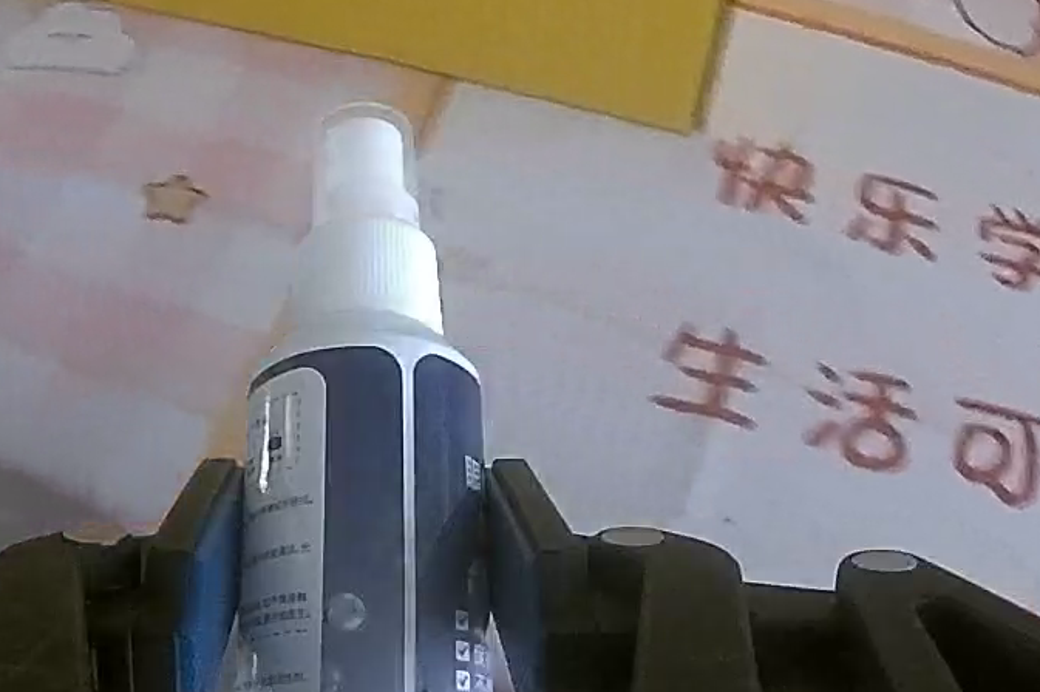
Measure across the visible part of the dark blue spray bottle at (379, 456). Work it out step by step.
Physical size: about 2.8 cm
Opposite edges: (241, 456), (484, 456)
Size in pixels = 484 - 241 = 243 px
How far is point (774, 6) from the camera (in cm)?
33.4
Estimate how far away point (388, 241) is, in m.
0.150
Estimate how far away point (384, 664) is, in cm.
11.0
